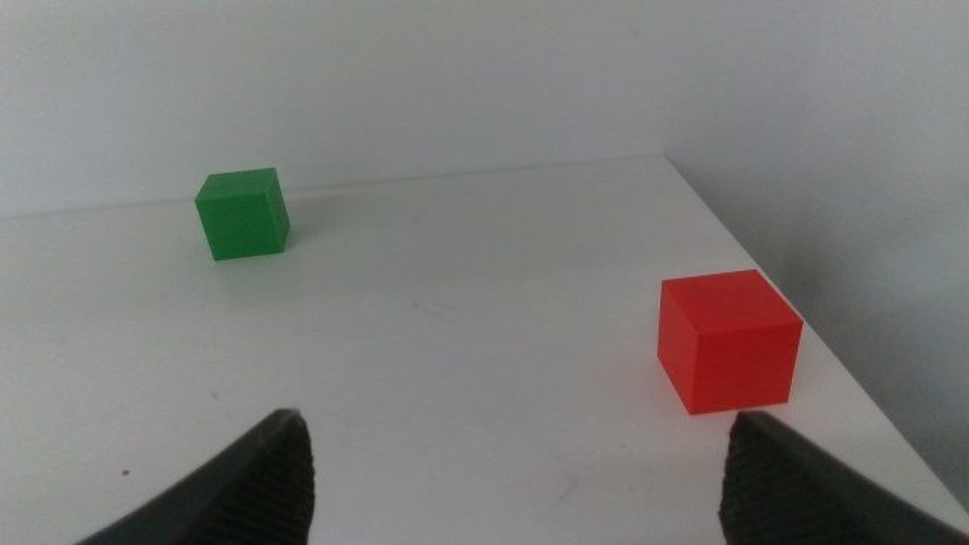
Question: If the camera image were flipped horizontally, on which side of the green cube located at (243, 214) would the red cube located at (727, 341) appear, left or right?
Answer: Left.

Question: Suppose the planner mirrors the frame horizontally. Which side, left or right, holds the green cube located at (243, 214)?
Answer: Right.

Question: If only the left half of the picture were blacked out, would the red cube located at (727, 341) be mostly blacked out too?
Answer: No.

